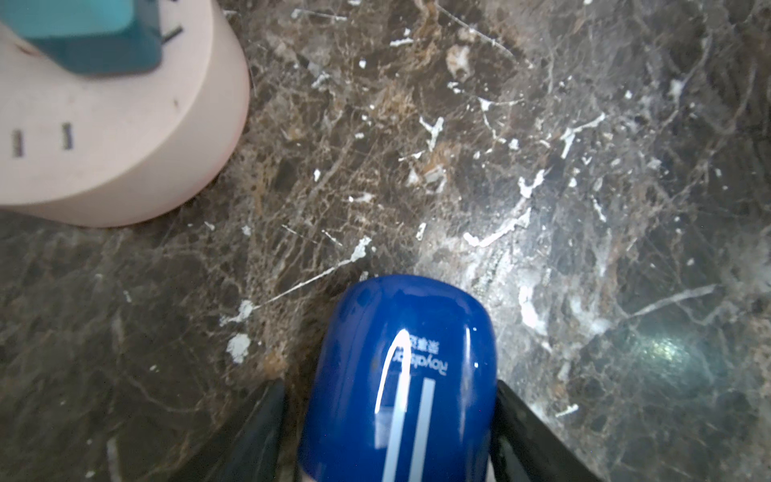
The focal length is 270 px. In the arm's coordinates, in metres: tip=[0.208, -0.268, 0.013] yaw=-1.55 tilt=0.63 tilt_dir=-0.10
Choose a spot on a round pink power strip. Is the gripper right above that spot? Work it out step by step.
Round pink power strip: pixel (113, 148)
Spot straight below the gripper: (383, 392)
Error right in the picture ≈ -0.080 m
Error up in the picture ≈ 0.073 m
Picture right, in the arm's axes = (cos(yaw), sin(yaw)) = (cos(-1.55), sin(-1.55)) = (0.021, -1.000)
Picture up, in the arm's axes = (-sin(yaw), cos(yaw)) = (1.000, 0.021)
Move = error right · picture right + error up · picture up = -0.080 · (0.021, -1.000) + 0.073 · (1.000, 0.021) = (0.071, 0.082) m
Goal = tip + move = (0.208, -0.268) + (0.071, 0.082) = (0.279, -0.186) m
Length of the move = √(0.071² + 0.082²) = 0.108 m
Lined up (within 0.02 m)? 0.108 ≥ 0.02, so no
